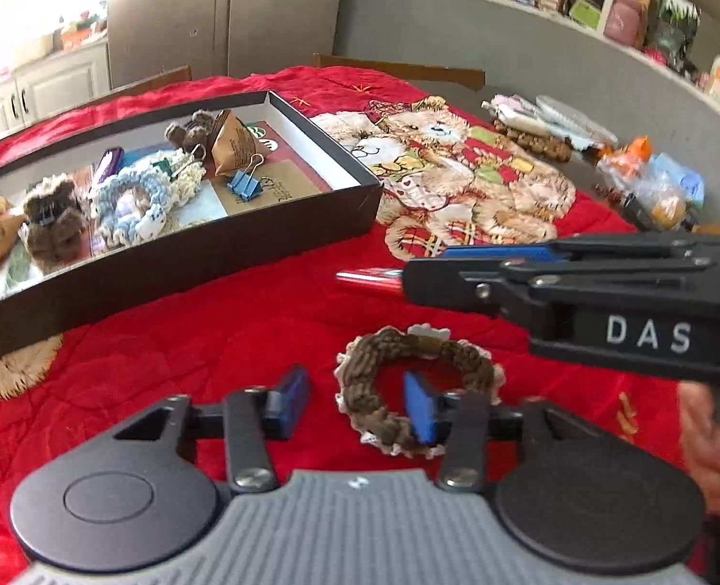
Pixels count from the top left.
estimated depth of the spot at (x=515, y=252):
0.14 meters
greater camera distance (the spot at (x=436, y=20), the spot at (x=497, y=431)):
the spot at (x=436, y=20)
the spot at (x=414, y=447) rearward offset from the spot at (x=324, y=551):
0.10 meters
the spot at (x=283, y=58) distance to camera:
1.17 meters
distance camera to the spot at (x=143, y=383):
0.15 meters
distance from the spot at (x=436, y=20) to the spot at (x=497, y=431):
1.26 meters
